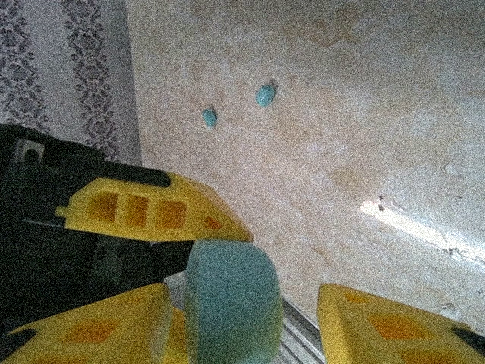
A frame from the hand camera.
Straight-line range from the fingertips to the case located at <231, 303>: 1.1 cm.
